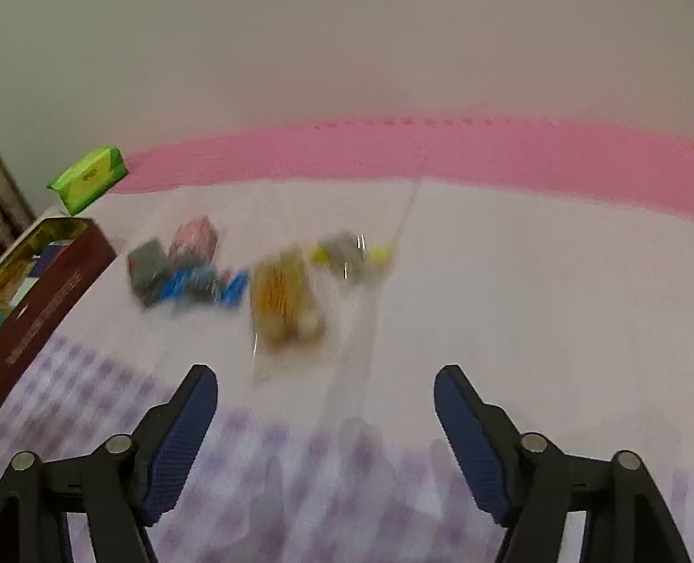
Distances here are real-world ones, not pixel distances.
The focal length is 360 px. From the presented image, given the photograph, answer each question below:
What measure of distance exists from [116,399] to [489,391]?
0.762ft

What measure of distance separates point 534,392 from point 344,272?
0.473ft

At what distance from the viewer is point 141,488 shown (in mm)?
59

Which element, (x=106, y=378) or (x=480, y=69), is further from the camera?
(x=480, y=69)

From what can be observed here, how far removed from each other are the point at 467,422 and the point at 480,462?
0.043ft

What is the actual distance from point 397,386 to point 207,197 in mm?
308

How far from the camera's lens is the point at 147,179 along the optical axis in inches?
18.65

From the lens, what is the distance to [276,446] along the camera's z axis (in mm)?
171

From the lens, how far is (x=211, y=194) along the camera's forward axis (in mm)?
385

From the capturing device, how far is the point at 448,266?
0.240 meters

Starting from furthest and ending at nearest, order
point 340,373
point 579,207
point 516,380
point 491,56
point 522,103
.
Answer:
point 522,103
point 491,56
point 579,207
point 340,373
point 516,380

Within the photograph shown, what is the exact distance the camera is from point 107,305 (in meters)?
0.275

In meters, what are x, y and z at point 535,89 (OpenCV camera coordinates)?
(0.228, -0.225, 0.345)

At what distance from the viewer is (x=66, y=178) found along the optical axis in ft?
1.433

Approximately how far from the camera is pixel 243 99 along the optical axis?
0.464 metres

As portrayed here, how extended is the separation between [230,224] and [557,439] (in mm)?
310

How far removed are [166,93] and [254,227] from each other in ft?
1.209

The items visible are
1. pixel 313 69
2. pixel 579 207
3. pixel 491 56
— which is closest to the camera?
pixel 579 207

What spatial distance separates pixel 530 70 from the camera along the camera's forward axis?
1.088 feet

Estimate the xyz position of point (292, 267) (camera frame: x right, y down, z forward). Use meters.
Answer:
(-0.037, -0.010, 0.241)

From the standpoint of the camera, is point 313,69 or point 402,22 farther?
point 313,69

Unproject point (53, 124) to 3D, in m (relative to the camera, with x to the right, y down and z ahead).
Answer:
(-0.673, -0.364, 0.573)

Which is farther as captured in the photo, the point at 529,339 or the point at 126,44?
the point at 126,44
